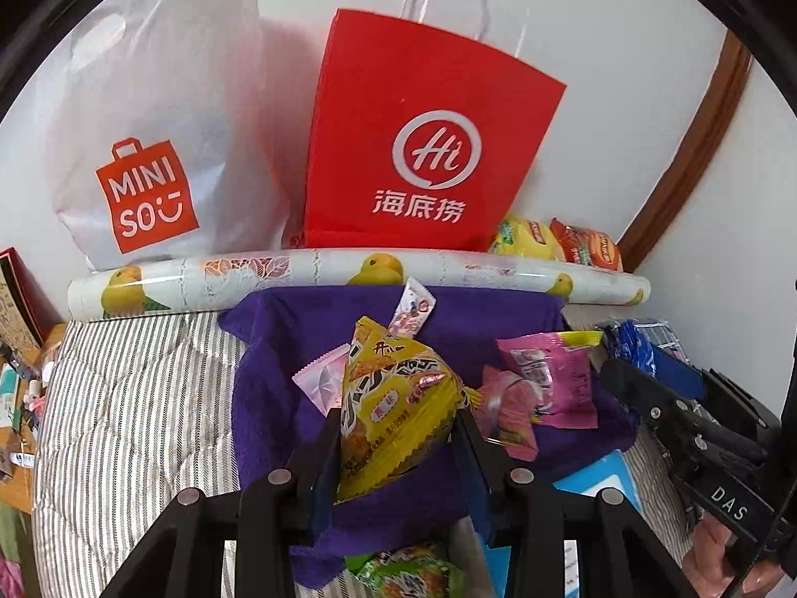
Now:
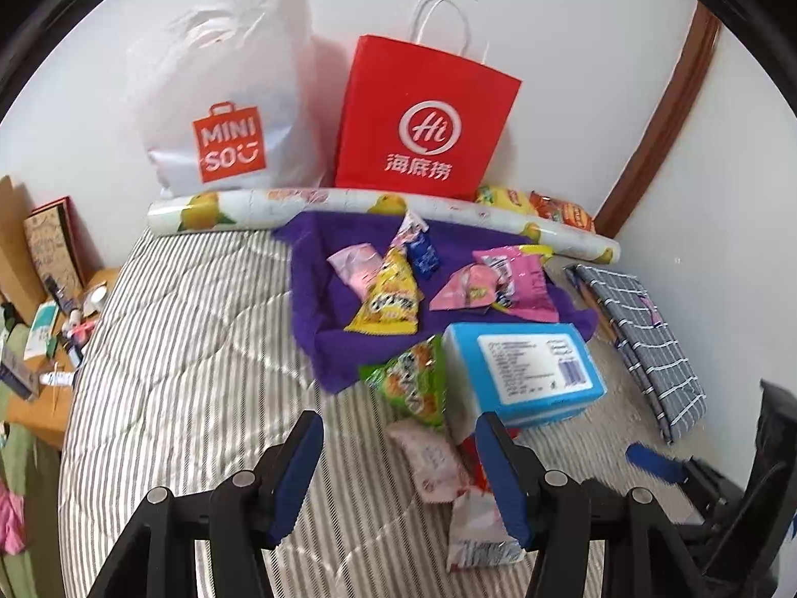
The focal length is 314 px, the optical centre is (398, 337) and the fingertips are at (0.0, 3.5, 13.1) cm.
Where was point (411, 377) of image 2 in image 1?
[417, 595]
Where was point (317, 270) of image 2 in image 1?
[275, 398]
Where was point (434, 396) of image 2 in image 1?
out of view
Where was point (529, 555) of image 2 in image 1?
out of view
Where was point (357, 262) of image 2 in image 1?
[336, 382]
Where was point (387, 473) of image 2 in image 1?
out of view
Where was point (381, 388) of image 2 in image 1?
[377, 591]
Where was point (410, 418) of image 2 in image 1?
out of view
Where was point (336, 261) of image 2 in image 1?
[304, 382]
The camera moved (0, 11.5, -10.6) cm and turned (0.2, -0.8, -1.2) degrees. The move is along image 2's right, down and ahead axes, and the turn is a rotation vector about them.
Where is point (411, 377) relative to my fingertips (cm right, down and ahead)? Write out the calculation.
In image 1: (417, 595)
Lens distortion: too large to triangulate
Depth ≈ 23.6 cm
Right of the camera = (x - centre x) × depth / focal length = (411 - 398) × 23.6 / 314 = 1.0 cm
Down from the camera = (y - centre y) × depth / focal length = (377 - 337) × 23.6 / 314 = 3.0 cm
From the fingertips = (right, down, depth) - fingertips = (1.0, 3.0, 23.6) - (0.0, 3.5, 13.1) = (1.0, -0.5, 10.5) cm
Between the fingers? no
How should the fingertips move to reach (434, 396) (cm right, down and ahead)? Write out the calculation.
In image 1: out of view, so can't triangulate
Depth ≈ 22.5 cm
Right of the camera = (x - centre x) × depth / focal length = (434 - 398) × 22.5 / 314 = 2.6 cm
Down from the camera = (y - centre y) × depth / focal length = (396 - 337) × 22.5 / 314 = 4.2 cm
From the fingertips = (right, down, depth) - fingertips = (2.6, 4.2, 22.5) - (0.0, 3.5, 13.1) = (2.6, 0.7, 9.4) cm
Between the fingers? no
